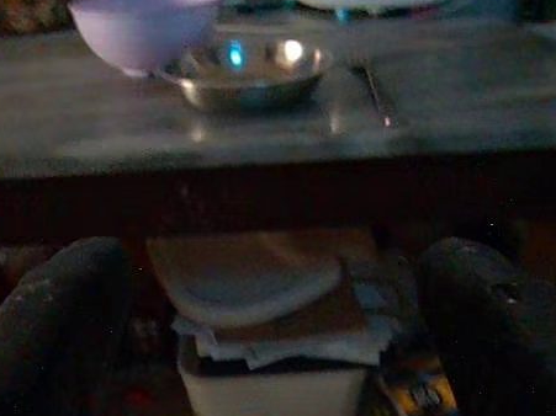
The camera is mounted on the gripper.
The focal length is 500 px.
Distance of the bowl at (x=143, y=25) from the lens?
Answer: 41.9 centimeters.
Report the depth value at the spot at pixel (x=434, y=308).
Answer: 9.7 centimeters.
